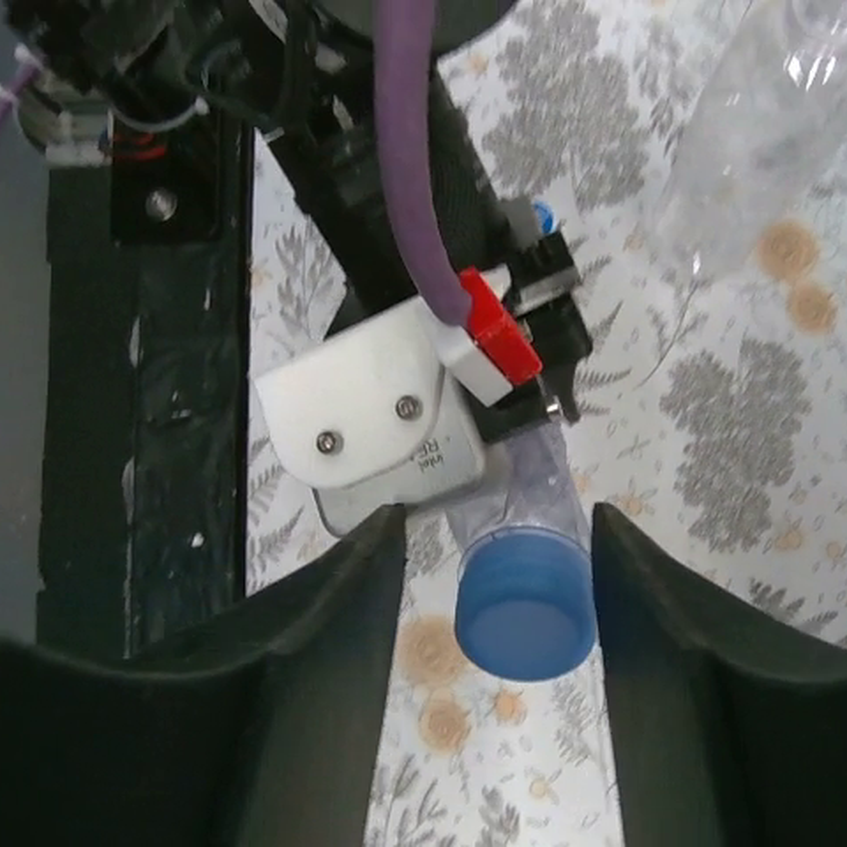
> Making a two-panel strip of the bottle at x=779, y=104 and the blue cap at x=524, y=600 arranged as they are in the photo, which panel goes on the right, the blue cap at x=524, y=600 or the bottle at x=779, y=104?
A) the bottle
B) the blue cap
A)
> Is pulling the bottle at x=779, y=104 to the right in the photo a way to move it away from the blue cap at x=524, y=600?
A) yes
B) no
A)
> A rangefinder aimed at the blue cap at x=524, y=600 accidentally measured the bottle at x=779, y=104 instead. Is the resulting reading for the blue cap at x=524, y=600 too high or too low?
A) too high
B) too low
A)
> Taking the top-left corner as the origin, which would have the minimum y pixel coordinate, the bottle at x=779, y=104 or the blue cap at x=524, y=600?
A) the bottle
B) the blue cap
A)
